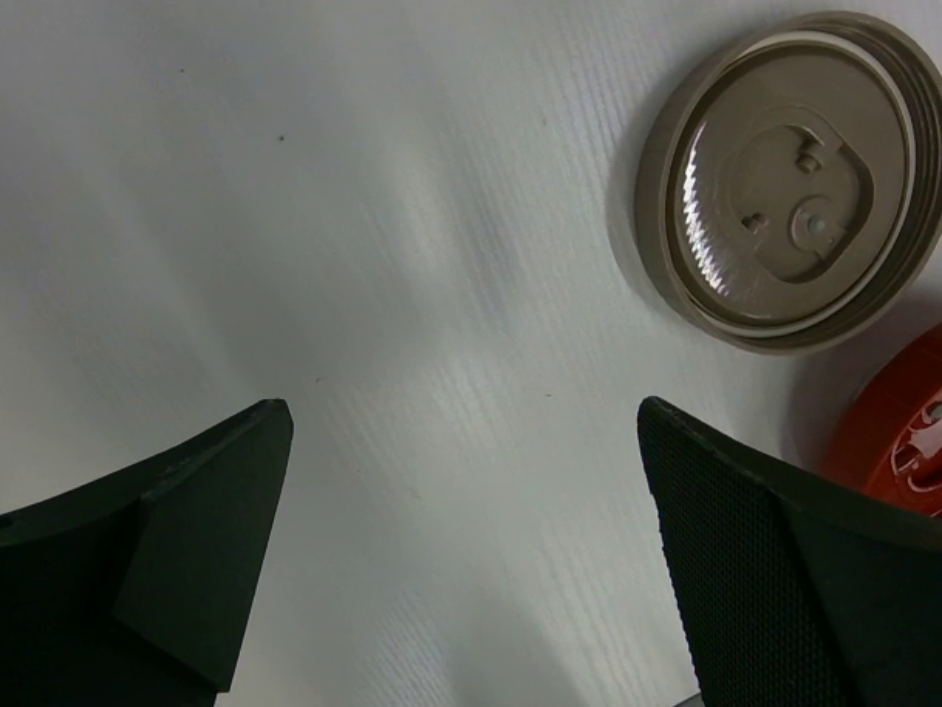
Q1. Which way to the red lid at pixel (899, 429) from the tool tip, left or right?
A1. right

Q2. What is the distance between the camera and the tan lid at pixel (795, 181), in centimeters?
A2. about 21.8 cm

Q3. Quick one: lateral offset from the jaws to the tan lid at pixel (795, 181), in centimeters?
A3. right by 12.2 cm

Q4. how far in front of the tool tip is the red lid at pixel (899, 429), along the approach
Report lengths in centimeters.
A4. about 3.0 cm

